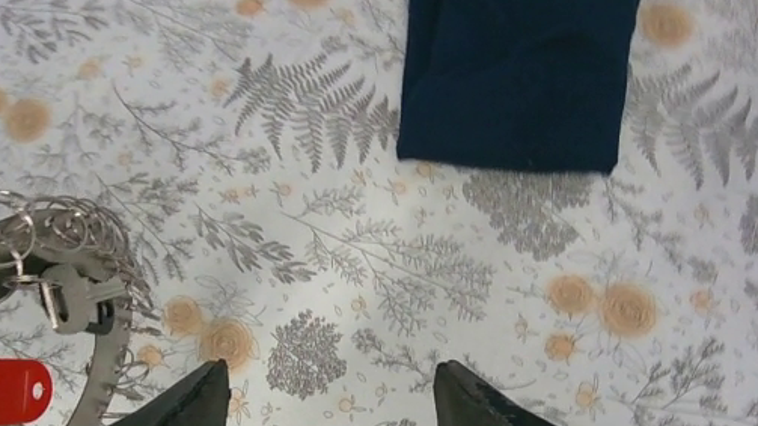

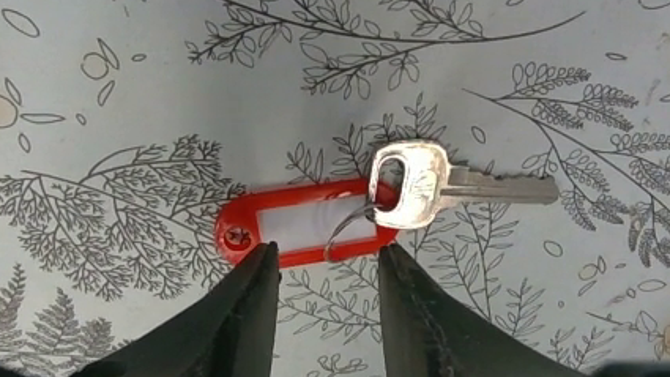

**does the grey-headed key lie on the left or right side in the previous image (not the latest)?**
left

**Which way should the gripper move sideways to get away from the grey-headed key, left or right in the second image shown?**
left

